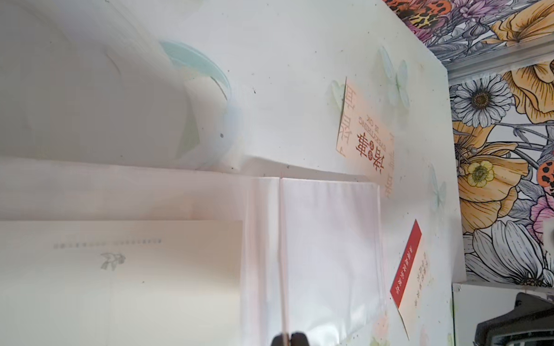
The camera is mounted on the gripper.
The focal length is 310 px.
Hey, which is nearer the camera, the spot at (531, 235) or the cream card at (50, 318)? The cream card at (50, 318)
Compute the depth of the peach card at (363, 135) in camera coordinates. 37.9cm
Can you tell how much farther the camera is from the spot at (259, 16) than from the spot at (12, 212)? 13.1cm
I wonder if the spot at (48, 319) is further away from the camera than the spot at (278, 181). No
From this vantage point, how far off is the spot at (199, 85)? 21.5cm
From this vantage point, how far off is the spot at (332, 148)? 32.8cm
